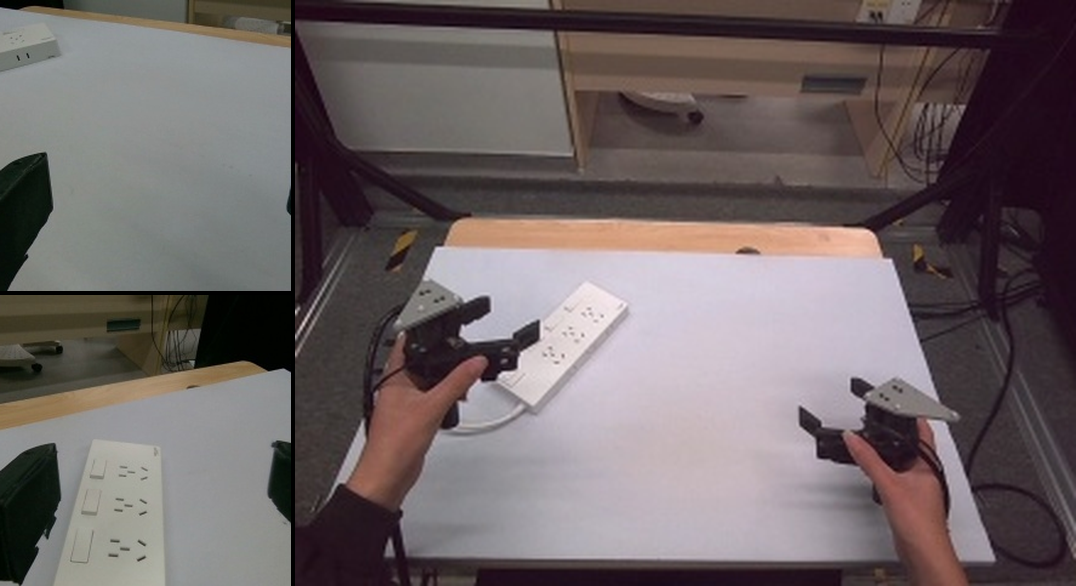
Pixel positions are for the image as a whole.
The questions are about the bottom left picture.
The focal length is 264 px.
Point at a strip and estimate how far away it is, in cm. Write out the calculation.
Location: (116, 513)
Edges: (73, 512), (162, 512)
Span in pixels = 162 - 73 = 89 px
Actual span ≈ 8.4 cm
Depth = focal length × actual span / span in pixels = 264 × 8.4 / 89 = 24.9 cm
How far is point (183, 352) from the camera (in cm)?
184.0
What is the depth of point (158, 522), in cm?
24.5
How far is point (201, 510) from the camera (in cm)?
29.1
